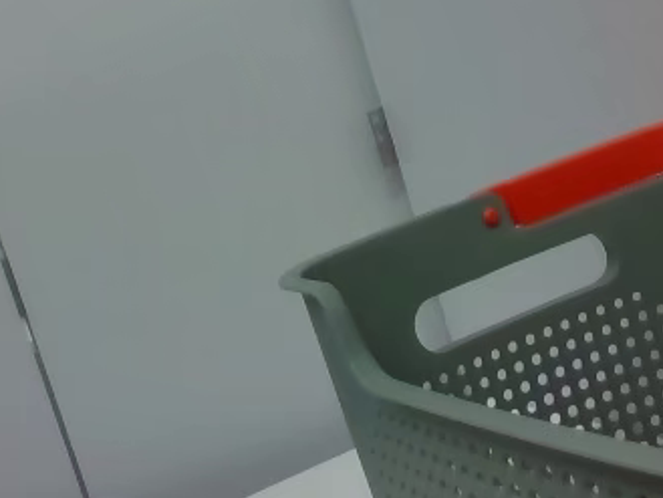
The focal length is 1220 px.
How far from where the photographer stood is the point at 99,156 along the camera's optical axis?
34.61 inches

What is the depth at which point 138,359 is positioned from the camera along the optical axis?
35.31 inches

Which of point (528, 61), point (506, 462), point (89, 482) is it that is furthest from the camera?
point (89, 482)

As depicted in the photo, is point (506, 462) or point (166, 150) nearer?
point (506, 462)

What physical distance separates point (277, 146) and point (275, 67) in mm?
59

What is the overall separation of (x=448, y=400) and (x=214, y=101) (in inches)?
20.59

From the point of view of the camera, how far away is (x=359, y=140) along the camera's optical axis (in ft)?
3.057

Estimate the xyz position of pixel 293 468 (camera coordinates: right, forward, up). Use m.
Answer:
(-0.029, 0.934, -0.167)

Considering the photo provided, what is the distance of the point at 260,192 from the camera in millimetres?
915

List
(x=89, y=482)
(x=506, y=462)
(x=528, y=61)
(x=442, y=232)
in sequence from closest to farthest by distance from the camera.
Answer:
(x=506, y=462)
(x=442, y=232)
(x=528, y=61)
(x=89, y=482)

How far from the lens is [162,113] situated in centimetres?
89.0

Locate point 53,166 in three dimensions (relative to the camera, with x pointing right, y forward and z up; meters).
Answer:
(-0.201, 0.870, 0.060)

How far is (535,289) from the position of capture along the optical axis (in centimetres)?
85.0

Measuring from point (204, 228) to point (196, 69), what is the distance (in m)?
0.119

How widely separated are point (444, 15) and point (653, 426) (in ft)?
1.054

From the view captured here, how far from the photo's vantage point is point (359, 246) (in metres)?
0.560

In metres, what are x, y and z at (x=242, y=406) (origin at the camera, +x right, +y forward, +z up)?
(-0.067, 0.921, -0.119)

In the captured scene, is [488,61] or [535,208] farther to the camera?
[488,61]

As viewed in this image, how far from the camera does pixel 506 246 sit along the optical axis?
595mm

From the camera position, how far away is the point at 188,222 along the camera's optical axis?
90.1cm

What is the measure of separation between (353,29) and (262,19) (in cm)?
7.0

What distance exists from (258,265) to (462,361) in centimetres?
35.6

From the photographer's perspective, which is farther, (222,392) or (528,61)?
(222,392)
